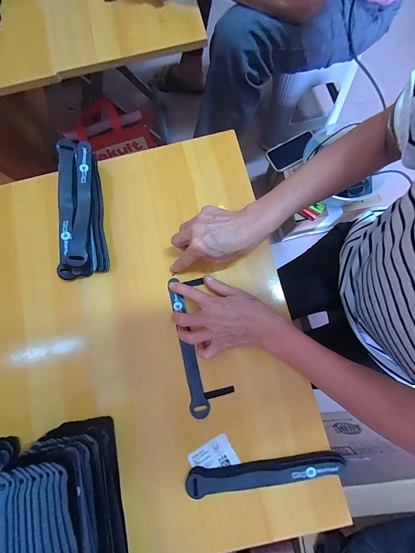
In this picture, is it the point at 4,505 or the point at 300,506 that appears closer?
the point at 4,505

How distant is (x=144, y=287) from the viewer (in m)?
0.373

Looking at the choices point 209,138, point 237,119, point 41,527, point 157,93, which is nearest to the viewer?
point 41,527

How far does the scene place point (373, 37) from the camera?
22.67 inches

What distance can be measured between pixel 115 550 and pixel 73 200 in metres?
0.458

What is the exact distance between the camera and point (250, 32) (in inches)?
17.34

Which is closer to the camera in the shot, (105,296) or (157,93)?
(105,296)

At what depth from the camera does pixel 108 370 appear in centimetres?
35.7

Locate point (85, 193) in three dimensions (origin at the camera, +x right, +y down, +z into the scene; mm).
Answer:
(-189, -129, 362)

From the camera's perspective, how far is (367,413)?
0.258 metres

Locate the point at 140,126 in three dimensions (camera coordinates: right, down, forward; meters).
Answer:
(-0.198, -0.446, 0.692)

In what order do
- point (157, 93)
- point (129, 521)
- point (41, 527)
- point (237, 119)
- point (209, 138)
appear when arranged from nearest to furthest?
point (41, 527)
point (129, 521)
point (209, 138)
point (237, 119)
point (157, 93)

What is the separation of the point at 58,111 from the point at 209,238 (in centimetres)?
119.3

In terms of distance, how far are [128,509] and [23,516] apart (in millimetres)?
119

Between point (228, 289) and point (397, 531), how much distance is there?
52.5 centimetres

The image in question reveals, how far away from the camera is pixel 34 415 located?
0.346 metres

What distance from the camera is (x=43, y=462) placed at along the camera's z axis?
0.240 metres

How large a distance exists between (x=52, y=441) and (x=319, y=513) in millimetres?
351

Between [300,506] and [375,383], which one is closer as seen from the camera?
[375,383]

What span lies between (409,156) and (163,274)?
0.332 m

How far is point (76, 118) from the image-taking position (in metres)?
1.072

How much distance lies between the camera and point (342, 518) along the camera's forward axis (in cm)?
29.7

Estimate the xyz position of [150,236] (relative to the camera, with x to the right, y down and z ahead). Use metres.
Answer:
(-0.092, -0.065, 0.378)
